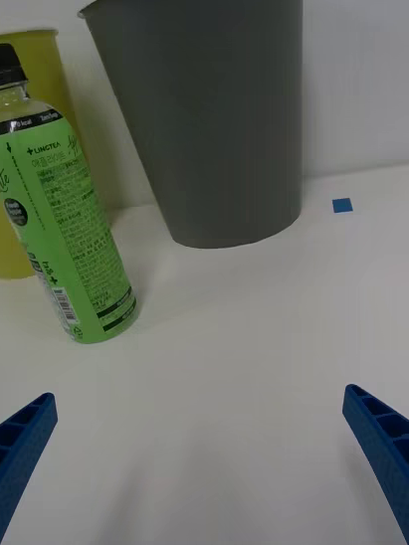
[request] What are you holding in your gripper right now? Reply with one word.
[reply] Nothing
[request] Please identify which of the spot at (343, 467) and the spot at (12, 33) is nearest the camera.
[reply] the spot at (343, 467)
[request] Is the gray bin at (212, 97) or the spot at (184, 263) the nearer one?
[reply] the gray bin at (212, 97)
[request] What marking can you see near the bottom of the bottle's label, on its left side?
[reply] There is a barcode printed there.
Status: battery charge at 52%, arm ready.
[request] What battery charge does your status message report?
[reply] My battery charge is reported as 52%.
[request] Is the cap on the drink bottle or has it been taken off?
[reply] The cap is on
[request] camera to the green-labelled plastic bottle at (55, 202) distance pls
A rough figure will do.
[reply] about 10in
